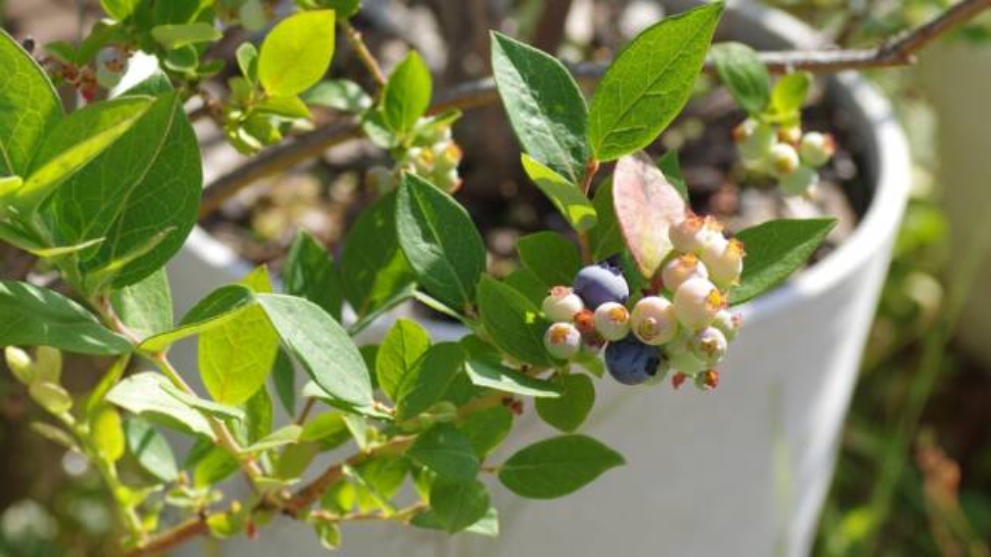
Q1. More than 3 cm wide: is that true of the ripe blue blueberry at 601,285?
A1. no

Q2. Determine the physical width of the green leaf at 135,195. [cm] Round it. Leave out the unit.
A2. 3

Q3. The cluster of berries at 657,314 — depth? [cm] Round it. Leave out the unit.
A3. 54

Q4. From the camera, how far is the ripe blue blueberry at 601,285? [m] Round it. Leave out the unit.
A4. 0.56

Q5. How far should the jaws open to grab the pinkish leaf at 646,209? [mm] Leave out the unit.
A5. 17

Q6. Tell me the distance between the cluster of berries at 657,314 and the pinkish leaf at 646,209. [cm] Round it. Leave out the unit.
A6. 4

